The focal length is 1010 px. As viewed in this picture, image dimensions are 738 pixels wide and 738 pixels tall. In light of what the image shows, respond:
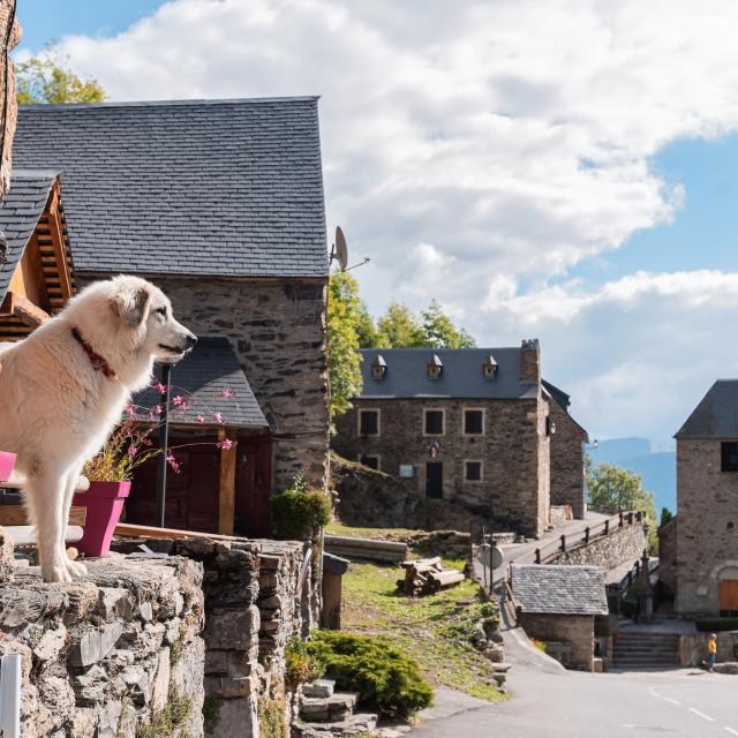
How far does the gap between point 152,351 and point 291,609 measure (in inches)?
285

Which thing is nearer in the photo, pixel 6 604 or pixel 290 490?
pixel 6 604

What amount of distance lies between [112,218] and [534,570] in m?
23.1

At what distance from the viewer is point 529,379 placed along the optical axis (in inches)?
2013

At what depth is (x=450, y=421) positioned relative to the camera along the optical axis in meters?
51.5

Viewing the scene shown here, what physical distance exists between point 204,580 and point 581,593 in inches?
1192

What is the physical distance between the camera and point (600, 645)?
37.7 m

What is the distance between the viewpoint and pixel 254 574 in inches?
287

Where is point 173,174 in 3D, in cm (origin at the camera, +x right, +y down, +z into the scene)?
(-376, -373, 1941)

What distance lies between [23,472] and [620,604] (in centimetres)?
4554

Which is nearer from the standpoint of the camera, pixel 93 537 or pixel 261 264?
pixel 93 537

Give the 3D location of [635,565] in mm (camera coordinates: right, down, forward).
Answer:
(13441, 9900, 50844)

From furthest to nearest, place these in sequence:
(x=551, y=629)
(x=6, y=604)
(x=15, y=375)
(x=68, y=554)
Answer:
(x=551, y=629)
(x=68, y=554)
(x=15, y=375)
(x=6, y=604)

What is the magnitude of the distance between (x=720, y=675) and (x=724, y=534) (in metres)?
11.1

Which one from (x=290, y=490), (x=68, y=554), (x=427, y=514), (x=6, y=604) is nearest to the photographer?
(x=6, y=604)

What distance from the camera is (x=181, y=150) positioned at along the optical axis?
65.6ft

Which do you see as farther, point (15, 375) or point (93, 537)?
point (93, 537)

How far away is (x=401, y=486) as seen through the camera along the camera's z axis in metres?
44.6

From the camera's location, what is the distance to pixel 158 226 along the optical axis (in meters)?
18.2

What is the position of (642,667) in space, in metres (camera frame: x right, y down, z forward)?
(10.41, 11.33, 38.38)

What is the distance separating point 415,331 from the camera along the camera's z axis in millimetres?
67125

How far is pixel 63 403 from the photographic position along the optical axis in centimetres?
412

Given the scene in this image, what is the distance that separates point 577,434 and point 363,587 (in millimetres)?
36064
